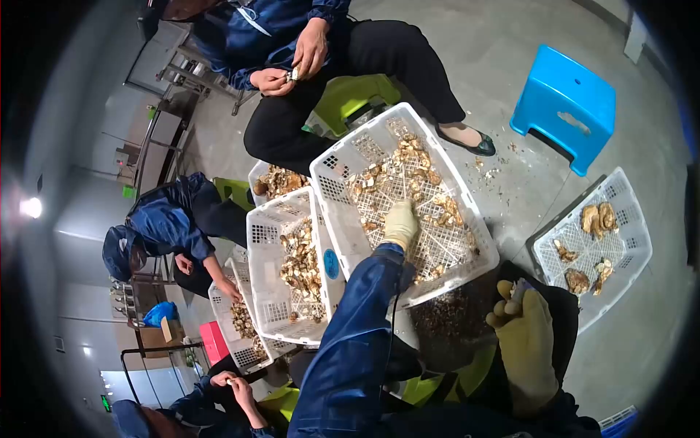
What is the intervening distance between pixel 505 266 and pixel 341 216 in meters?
0.562

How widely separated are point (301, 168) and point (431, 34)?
3.340 feet

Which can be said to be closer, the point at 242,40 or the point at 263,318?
the point at 242,40

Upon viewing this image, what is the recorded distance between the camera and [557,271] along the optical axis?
0.545 metres

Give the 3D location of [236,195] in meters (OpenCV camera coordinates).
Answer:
(-0.764, -0.127, 1.197)

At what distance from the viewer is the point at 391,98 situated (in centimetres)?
94.4

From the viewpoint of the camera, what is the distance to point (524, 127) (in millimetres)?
633

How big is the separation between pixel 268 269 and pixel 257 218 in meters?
0.207

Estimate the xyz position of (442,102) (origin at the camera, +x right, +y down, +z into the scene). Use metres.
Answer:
(0.223, -0.314, 0.530)

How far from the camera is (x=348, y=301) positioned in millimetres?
349

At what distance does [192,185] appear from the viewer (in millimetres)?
854

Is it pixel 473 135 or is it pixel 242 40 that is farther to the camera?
pixel 473 135

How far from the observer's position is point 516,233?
25.54 inches

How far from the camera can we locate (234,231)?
0.764 metres

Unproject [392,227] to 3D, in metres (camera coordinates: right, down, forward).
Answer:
(0.072, 0.026, 0.540)

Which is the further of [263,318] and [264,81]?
[263,318]

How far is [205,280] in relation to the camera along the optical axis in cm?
94.2

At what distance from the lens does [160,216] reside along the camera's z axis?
68.1cm

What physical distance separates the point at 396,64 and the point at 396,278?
511mm

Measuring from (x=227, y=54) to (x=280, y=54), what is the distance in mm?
189

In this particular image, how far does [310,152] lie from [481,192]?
0.615 m
